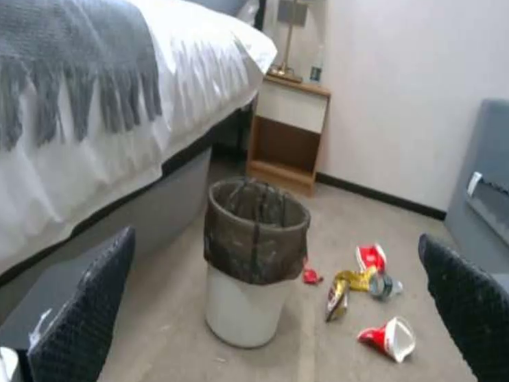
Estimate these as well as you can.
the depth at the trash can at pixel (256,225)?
Around 69.7 centimeters.

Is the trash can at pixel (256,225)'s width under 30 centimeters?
Yep.

